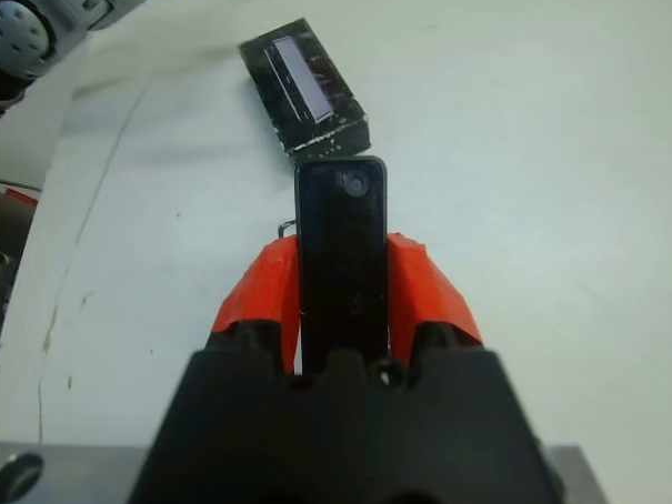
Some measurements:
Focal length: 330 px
Input: What distance separates the spot at [33, 258] from the camera? (Unit: millimetres) Leave out the unit.
Output: 226
Input: Which is nearest the camera out of the spot at [517, 86] and the spot at [361, 16]?
Output: spot at [517, 86]
Input: For the log: distance between the spot at [361, 16] and the spot at [156, 259]? (Unit: millimetres) Leave out the unit.
Output: 242
Input: how far the spot at [33, 258] from the spot at [649, 31]
(Unit: millimetres) Leave out the unit.
Output: 446
Input: how far away is the spot at [252, 228] from the camera in this shot
(Unit: millimetres) Leave out the unit.
Output: 207
Input: I'd like to know the distance between the spot at [517, 86] and the spot at [147, 275]. (Unit: millimetres) Leave out the unit.
Output: 263
Input: What is the depth value of the spot at [156, 259]? (Unit: millimetres) Leave out the unit.
Output: 208
Input: How far back from the lens is the spot at [147, 275]? (Unit: millimetres) Leave out the unit.
Output: 204
